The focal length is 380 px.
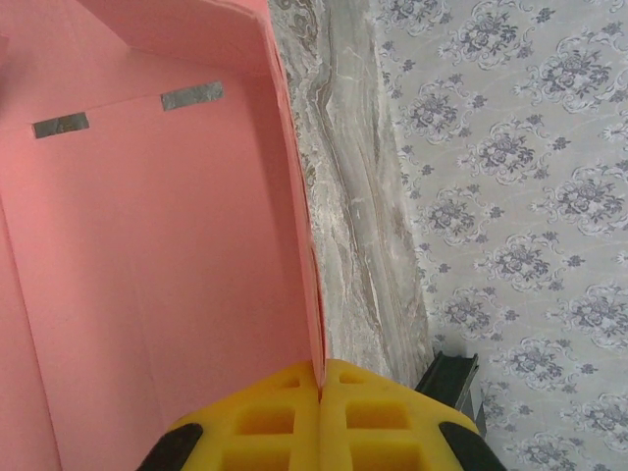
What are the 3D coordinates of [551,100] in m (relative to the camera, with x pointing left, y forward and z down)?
(-0.221, 0.355, -0.127)

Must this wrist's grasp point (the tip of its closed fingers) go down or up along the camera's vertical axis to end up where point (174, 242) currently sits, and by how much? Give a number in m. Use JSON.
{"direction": "up", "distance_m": 0.033}

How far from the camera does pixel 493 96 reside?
38.0 cm

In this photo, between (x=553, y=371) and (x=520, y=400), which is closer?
(x=553, y=371)

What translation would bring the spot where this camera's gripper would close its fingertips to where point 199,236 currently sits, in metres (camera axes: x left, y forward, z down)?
(0.042, 0.042, -0.035)

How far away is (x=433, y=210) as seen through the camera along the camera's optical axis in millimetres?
439

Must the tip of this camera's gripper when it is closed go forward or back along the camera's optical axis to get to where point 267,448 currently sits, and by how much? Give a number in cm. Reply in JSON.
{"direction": "back", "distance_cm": 3.5}

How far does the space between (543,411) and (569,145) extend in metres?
0.289

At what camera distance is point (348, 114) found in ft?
1.075

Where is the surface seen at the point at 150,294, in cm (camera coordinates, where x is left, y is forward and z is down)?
(6.1, 14.0, 2.2)

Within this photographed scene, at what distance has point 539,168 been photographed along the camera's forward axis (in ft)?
1.223

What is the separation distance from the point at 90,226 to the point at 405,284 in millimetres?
310

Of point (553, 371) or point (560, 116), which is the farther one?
point (553, 371)

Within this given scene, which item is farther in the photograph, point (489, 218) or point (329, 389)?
point (489, 218)

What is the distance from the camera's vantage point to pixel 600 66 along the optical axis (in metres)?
0.331

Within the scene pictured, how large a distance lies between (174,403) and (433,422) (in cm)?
11.2

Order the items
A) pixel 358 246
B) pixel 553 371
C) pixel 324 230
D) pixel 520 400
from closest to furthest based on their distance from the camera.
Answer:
pixel 324 230, pixel 358 246, pixel 553 371, pixel 520 400

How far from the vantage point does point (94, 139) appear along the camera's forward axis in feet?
0.449

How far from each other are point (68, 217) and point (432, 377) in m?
0.378

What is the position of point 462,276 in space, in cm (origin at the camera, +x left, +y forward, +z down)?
(-16.9, 43.8, 4.6)

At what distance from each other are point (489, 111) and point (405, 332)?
238 mm

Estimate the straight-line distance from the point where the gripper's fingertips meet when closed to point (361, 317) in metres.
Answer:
0.224

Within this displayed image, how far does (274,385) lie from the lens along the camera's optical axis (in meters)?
0.079

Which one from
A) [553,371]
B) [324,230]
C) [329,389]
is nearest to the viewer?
[329,389]

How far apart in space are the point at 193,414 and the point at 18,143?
122 mm

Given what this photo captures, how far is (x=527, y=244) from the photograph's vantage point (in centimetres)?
39.4

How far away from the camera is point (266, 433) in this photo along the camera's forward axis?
2.87 inches
